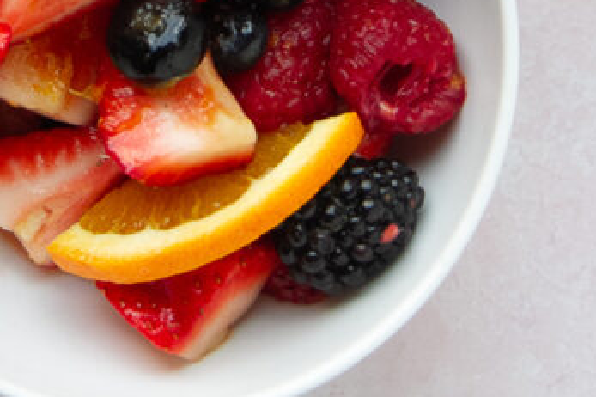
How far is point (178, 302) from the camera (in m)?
0.61
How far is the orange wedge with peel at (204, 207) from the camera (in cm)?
60.8
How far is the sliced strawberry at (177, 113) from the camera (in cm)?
61.0
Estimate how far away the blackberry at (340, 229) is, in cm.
61.1
